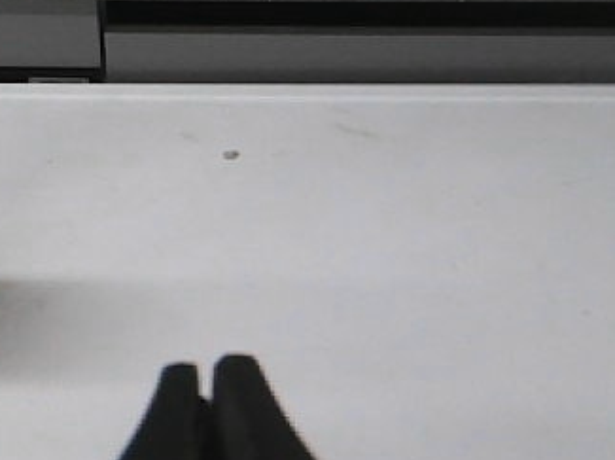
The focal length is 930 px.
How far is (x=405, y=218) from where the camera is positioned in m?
0.462

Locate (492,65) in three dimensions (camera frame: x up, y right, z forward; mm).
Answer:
(104, 116, 598)

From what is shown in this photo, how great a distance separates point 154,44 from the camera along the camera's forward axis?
0.576 meters

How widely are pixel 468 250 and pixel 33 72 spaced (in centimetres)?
30.7

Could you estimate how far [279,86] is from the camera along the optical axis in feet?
1.916

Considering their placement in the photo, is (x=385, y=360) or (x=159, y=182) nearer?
(x=385, y=360)

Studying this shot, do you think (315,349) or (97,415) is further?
(315,349)

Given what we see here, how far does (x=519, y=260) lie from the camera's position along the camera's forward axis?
0.437m

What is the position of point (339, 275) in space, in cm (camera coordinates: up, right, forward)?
(-2.0, 1.4, 42.1)

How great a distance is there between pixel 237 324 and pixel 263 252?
53 millimetres

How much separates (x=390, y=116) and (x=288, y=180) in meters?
0.097

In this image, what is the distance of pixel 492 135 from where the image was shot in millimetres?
538

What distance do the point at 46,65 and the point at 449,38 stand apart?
255 mm

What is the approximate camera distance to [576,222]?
46.6cm

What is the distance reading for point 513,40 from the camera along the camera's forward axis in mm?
589

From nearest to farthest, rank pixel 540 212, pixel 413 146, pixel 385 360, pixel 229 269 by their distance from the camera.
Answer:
pixel 385 360 → pixel 229 269 → pixel 540 212 → pixel 413 146

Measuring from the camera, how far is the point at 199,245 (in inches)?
17.15

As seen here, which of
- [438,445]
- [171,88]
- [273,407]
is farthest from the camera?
[171,88]

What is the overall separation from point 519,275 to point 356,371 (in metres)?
0.101

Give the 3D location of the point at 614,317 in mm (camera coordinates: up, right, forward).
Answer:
(-35, 125, 405)

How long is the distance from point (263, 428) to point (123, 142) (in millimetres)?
436

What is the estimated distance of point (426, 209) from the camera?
47.1 centimetres
